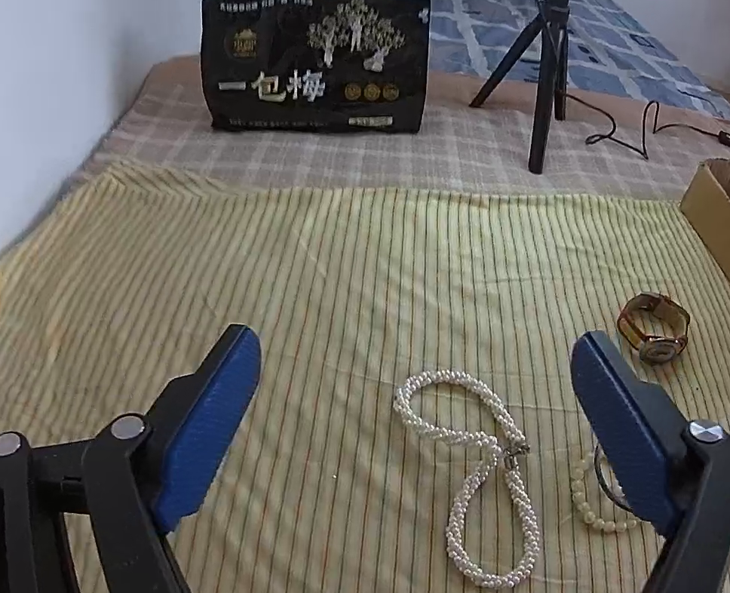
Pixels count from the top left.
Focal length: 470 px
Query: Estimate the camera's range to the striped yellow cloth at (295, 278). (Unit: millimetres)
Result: 341mm
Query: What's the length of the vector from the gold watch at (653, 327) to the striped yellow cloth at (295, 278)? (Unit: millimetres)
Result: 282mm
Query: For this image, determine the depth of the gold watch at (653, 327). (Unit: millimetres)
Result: 320mm
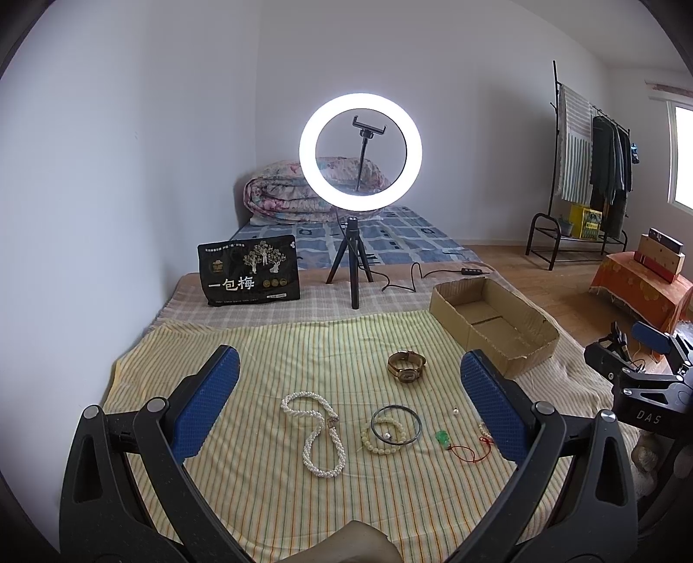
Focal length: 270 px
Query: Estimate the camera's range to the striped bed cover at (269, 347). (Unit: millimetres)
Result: 461mm
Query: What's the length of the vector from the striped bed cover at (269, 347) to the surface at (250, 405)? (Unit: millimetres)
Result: 137mm
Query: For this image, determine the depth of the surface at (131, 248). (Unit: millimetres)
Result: 432mm
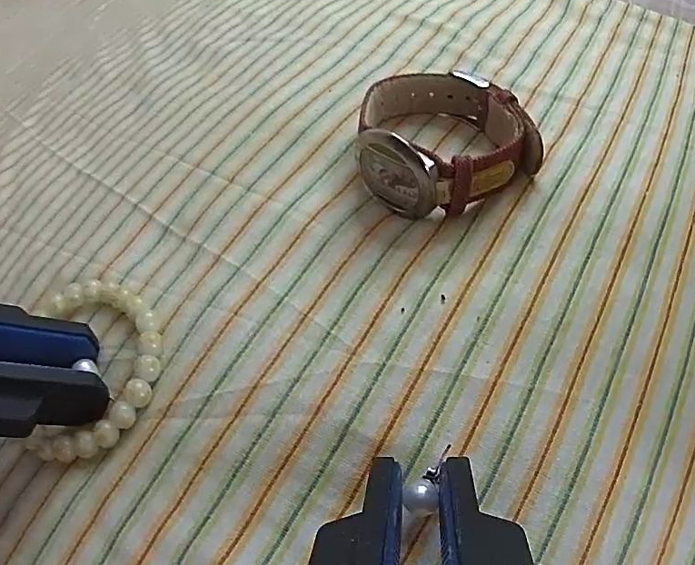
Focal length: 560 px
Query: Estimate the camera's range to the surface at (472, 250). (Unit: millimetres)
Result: 162mm
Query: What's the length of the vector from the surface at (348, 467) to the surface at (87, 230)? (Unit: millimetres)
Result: 132mm
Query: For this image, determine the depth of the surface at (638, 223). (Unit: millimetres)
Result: 159mm
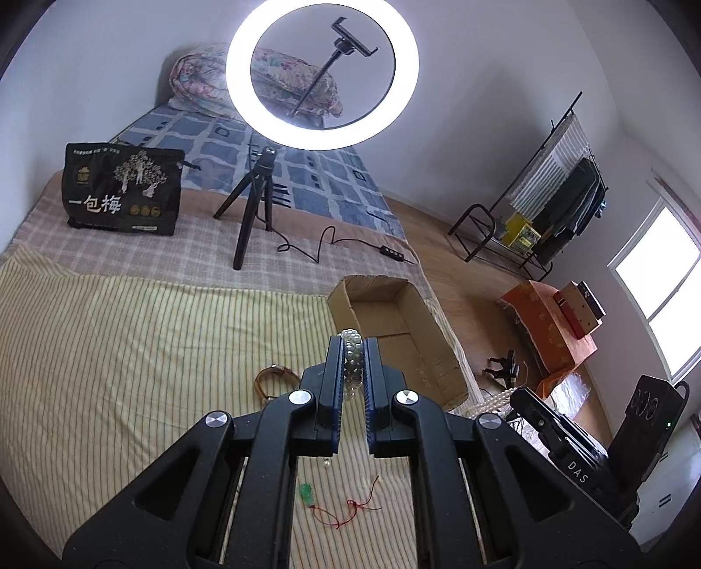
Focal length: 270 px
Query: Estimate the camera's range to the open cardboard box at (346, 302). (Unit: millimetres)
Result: 408mm
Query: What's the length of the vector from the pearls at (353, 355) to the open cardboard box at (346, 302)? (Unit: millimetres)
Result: 297mm
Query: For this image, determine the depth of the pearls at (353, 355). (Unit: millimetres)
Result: 111mm
